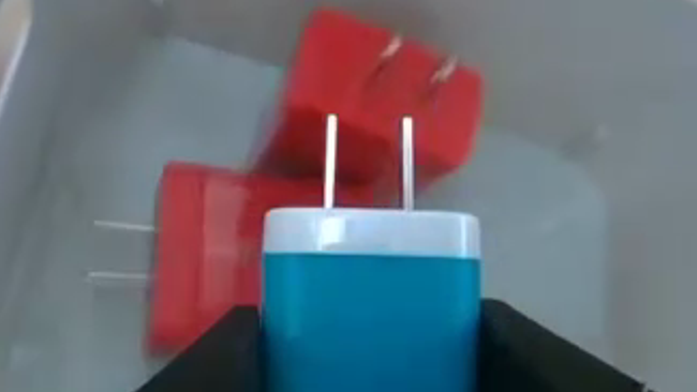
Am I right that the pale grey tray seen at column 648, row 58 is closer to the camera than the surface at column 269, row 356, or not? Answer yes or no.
No
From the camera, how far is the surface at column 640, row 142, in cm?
21.7 cm
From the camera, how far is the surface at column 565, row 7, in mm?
178 mm
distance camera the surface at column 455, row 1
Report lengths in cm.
18.1 cm
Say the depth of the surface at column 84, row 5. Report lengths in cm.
17.1 cm
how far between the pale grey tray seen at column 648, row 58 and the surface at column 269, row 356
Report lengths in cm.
14.4 cm
